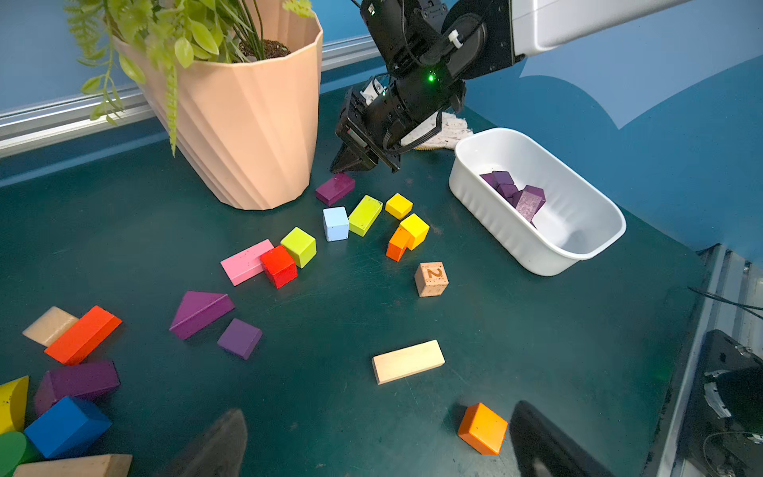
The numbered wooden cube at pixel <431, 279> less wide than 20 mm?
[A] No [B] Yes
A
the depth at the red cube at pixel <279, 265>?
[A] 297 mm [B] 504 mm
A
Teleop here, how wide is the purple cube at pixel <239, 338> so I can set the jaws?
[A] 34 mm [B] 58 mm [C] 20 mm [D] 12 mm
A
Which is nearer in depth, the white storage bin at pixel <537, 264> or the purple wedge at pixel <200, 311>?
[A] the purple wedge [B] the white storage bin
A
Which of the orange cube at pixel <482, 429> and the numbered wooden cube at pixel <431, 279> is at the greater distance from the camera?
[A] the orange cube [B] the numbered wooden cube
B
